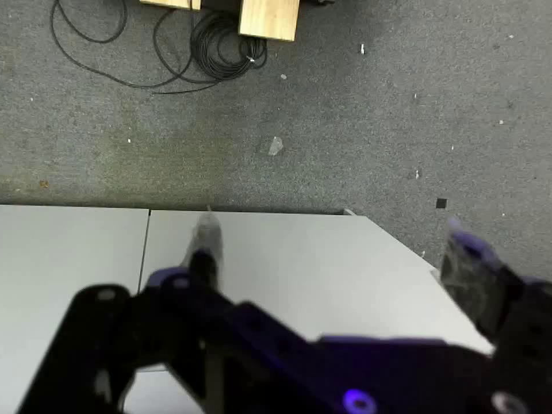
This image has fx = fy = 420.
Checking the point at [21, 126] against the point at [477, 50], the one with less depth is the point at [21, 126].
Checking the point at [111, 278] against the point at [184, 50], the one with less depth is the point at [111, 278].
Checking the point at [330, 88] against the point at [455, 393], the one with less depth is the point at [455, 393].
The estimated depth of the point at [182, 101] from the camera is 114 cm.
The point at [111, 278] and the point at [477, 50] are 127 cm apart.
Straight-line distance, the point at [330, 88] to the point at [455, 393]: 125 cm.
